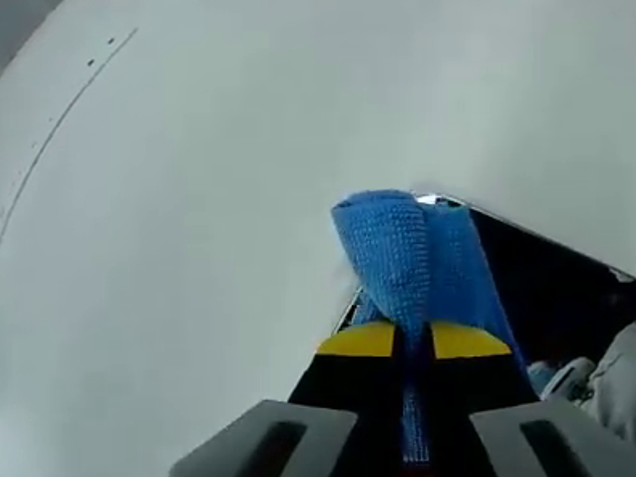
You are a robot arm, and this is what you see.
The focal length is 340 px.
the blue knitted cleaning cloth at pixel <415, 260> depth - 4.5 inches.
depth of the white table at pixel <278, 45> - 8.5 inches.
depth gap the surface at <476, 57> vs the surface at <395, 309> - 2.4 inches.
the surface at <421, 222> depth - 4.7 inches.
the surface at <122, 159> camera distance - 8.7 inches.
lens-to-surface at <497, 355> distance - 3.4 inches.
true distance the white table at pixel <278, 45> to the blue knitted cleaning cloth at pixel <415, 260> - 7.4 inches.
